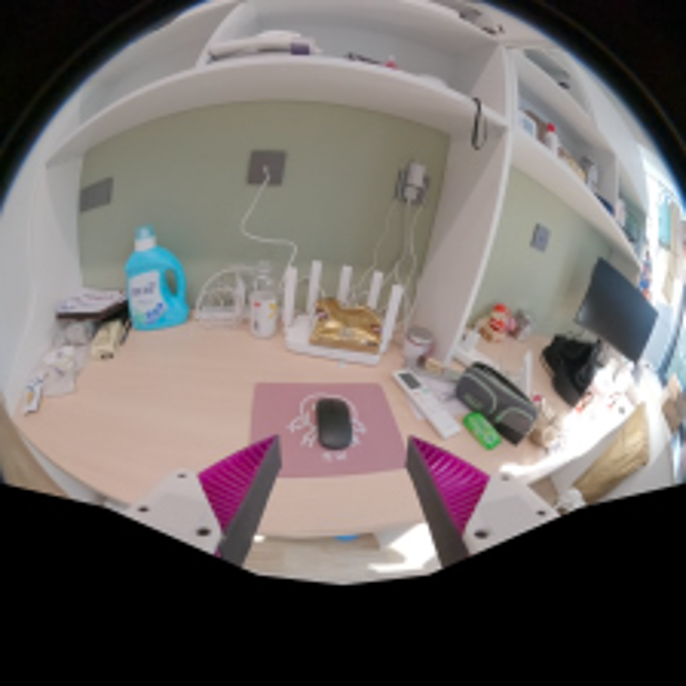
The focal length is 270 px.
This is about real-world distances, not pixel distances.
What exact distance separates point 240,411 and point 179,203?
0.560m

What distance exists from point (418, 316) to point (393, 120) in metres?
0.568

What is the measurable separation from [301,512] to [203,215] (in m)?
0.694

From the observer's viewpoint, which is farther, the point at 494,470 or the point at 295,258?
the point at 295,258

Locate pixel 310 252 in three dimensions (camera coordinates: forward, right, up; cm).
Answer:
(68.1, -8.6, 23.7)

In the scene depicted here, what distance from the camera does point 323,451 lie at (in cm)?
40.7

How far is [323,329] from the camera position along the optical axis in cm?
58.7

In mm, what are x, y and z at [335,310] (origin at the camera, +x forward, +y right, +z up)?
(590, -18, 69)

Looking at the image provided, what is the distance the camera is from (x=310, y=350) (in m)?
0.605

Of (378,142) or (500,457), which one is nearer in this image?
(500,457)

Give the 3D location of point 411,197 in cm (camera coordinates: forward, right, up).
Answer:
(60.5, 17.7, 37.4)

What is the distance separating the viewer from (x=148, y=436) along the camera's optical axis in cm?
34.5

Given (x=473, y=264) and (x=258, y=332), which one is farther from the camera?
(x=258, y=332)

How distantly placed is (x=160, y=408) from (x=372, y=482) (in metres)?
0.396

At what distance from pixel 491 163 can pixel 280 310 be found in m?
0.636

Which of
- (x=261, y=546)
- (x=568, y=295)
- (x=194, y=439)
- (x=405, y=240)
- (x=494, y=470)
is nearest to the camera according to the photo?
(x=194, y=439)

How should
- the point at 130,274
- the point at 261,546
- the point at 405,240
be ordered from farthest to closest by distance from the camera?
the point at 261,546 > the point at 405,240 > the point at 130,274

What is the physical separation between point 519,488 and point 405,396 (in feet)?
1.553

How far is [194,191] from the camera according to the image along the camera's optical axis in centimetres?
53.0

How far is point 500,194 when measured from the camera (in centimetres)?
40.1

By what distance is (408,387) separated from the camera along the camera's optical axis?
54.5 centimetres

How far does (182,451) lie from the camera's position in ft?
1.133

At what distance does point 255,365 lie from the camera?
0.557 metres
